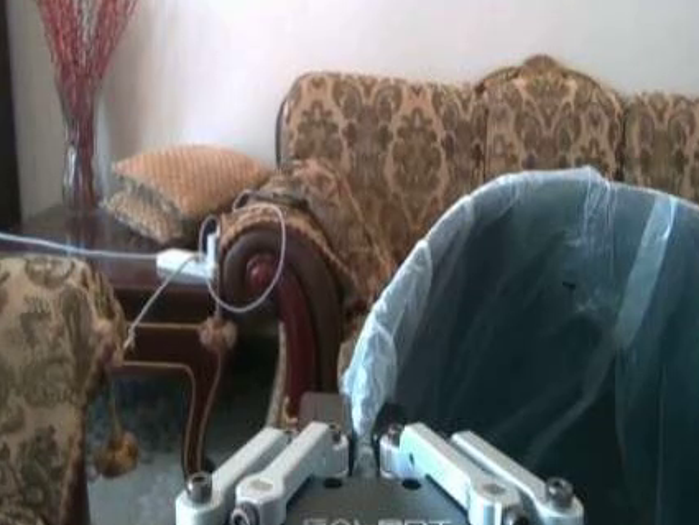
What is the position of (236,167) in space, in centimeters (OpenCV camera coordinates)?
(-41.0, -26.3, 192.1)

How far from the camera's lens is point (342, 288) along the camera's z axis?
150.3cm

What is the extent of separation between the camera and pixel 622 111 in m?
2.04

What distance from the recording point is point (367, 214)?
194.1 cm

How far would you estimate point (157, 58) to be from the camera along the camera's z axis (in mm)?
2176

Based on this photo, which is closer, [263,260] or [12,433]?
[12,433]

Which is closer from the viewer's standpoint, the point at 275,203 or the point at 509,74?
the point at 275,203

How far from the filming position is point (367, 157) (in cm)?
195.2

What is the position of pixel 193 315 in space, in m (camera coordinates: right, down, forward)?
(-0.439, 0.108, 1.499)

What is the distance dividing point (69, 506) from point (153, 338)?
25.83 inches

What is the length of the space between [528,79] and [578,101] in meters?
0.19

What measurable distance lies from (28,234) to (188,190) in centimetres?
62.1

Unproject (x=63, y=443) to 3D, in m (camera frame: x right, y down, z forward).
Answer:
(-0.468, 0.221, 0.867)

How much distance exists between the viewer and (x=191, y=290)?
4.896 ft

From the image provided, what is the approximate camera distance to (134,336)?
1.52 m

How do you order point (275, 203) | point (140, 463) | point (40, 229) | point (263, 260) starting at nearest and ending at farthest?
point (263, 260)
point (275, 203)
point (140, 463)
point (40, 229)

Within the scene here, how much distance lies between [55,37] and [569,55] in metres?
2.05

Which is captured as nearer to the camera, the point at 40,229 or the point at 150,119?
the point at 40,229

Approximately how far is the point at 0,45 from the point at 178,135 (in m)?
0.74

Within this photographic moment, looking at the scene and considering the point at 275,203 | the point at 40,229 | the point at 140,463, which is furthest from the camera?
the point at 40,229

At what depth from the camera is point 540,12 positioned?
2.21 meters

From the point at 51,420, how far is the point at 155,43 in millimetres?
1599

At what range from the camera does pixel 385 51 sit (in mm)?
2212
